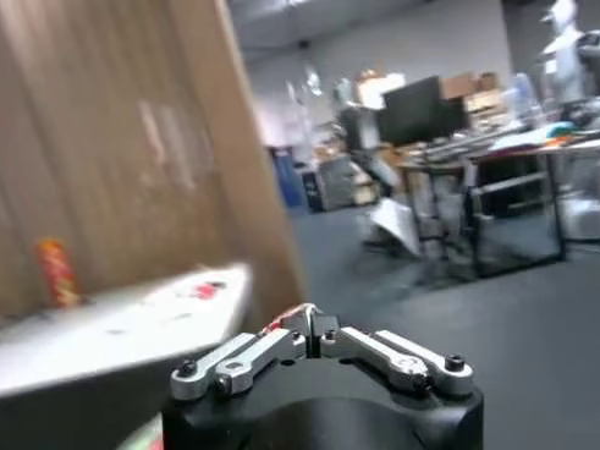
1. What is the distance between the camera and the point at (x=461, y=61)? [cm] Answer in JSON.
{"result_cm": 686.1}
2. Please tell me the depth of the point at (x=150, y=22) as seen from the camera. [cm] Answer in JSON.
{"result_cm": 124.2}
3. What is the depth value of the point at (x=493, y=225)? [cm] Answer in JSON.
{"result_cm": 352.0}
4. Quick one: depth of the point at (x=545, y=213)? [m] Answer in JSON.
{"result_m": 3.418}
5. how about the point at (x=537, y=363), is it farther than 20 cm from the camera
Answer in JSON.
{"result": true}
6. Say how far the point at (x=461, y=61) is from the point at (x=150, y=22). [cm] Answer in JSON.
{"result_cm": 681.6}
